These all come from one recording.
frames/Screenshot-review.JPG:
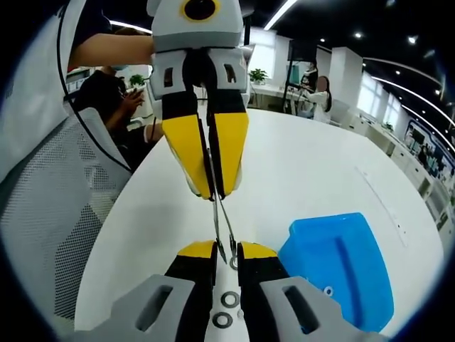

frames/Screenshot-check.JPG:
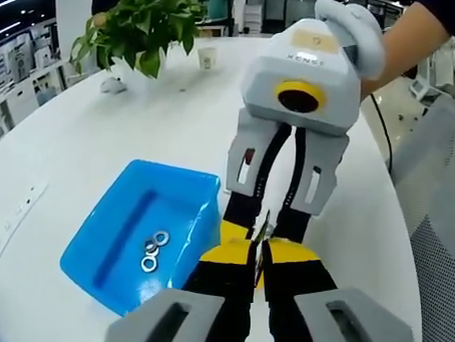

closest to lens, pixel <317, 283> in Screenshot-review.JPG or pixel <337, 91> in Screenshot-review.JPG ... pixel <317, 283> in Screenshot-review.JPG
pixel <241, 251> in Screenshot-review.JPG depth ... 3.5 in
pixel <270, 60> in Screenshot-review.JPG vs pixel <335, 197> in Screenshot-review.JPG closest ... pixel <335, 197> in Screenshot-review.JPG
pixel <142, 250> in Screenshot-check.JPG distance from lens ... 8.5 in
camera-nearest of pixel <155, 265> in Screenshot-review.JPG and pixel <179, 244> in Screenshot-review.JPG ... pixel <155, 265> in Screenshot-review.JPG
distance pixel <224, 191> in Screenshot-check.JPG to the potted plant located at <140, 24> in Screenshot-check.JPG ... 15.9 in
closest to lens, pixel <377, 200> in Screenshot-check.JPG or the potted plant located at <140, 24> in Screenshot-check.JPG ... pixel <377, 200> in Screenshot-check.JPG
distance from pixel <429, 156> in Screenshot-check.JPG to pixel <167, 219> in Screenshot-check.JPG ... 15.1 in
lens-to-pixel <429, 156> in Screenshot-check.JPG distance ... 8.2 in
